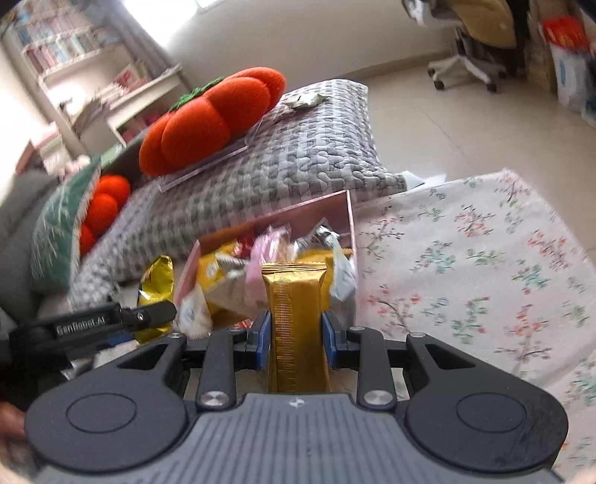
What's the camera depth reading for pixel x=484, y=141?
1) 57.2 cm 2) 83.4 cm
2

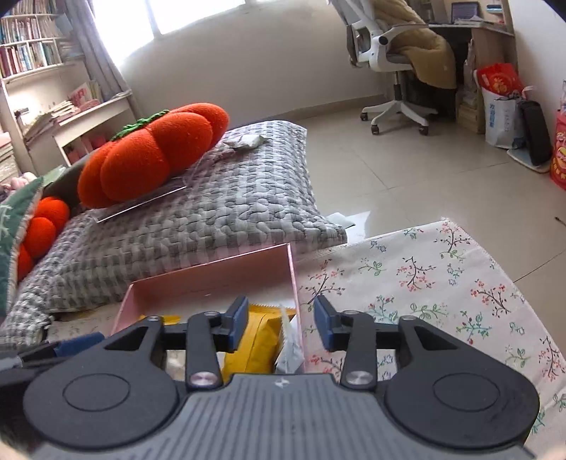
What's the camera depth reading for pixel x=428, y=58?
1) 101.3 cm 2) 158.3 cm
1

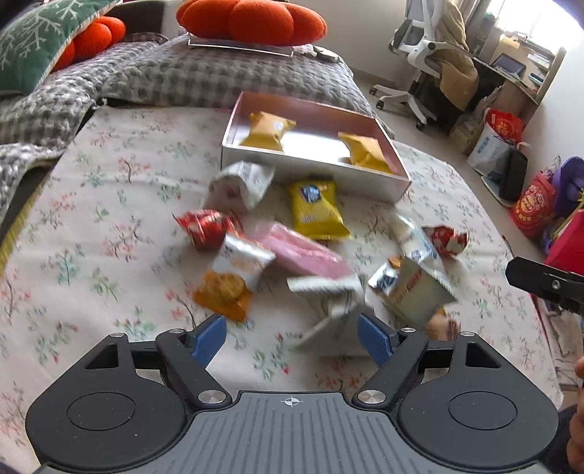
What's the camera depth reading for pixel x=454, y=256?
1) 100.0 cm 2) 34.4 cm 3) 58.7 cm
2

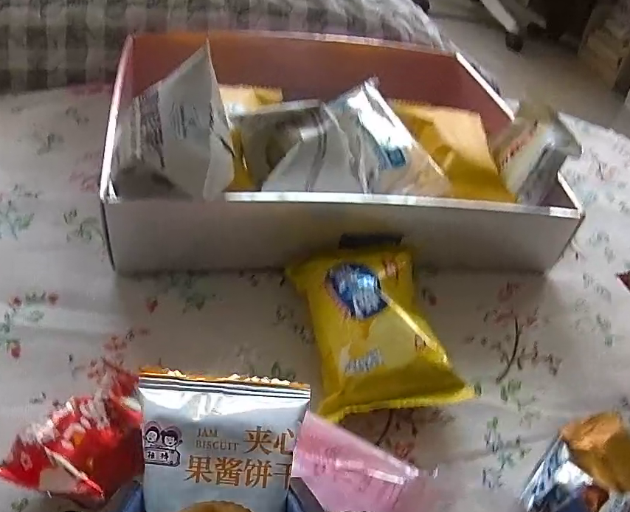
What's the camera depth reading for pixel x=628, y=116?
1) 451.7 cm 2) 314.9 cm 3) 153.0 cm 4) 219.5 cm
3

